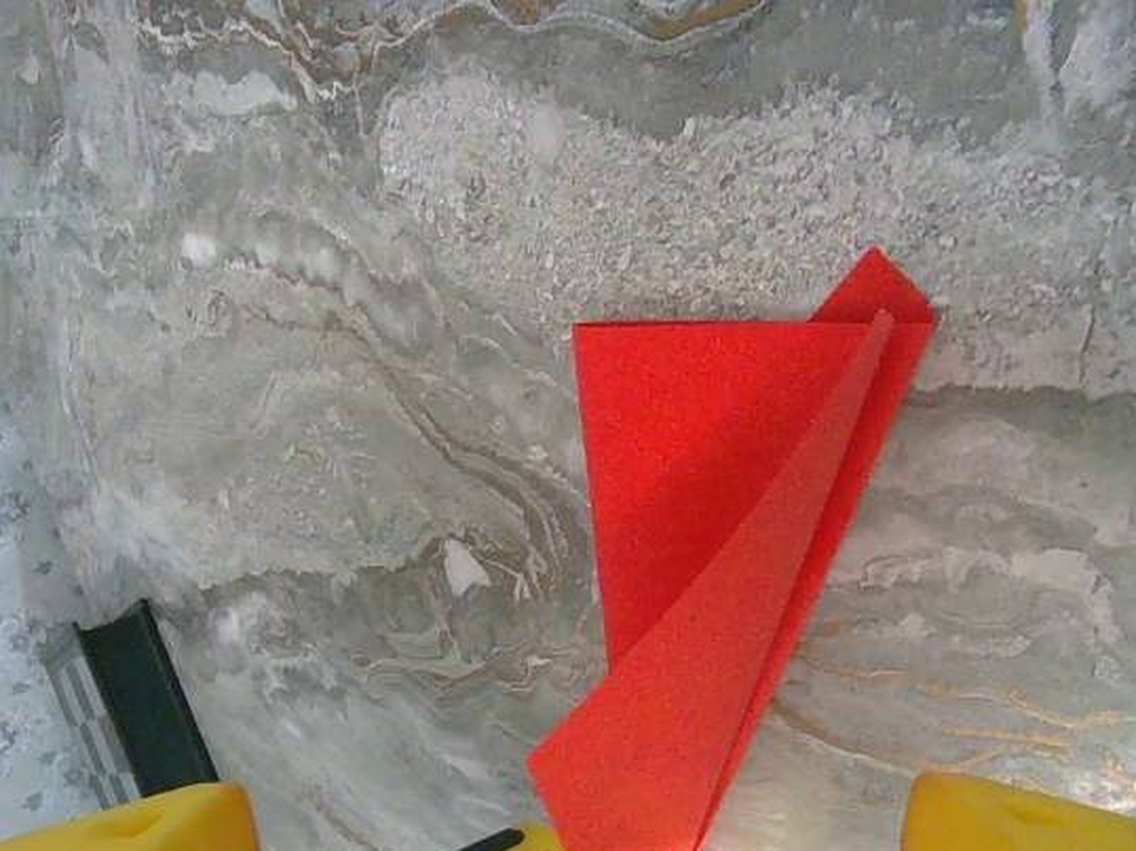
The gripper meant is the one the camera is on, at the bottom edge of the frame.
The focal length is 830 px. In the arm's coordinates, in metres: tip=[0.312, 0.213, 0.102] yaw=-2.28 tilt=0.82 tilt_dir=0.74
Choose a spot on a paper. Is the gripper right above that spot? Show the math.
Paper: at (740, 486)
Where the gripper would land: (925, 585)
Error right in the image ≈ -0.039 m
Error up in the image ≈ 0.011 m
Image right, in the arm's axes = (cos(yaw), sin(yaw)) = (cos(-2.28), sin(-2.28)) = (-0.651, -0.759)
Image up, in the arm's axes = (-sin(yaw), cos(yaw)) = (0.759, -0.651)
Move = error right × image right + error up × image up = -0.039 × (-0.651, -0.759) + 0.011 × (0.759, -0.651) = (0.034, 0.022) m
New position = tip + move = (0.312, 0.213) + (0.034, 0.022) = (0.346, 0.235) m
Distance to move = √(0.034² + 0.022²) = 0.040 m
Lined up (within 0.02 m)? 0.040 ≥ 0.02, so no
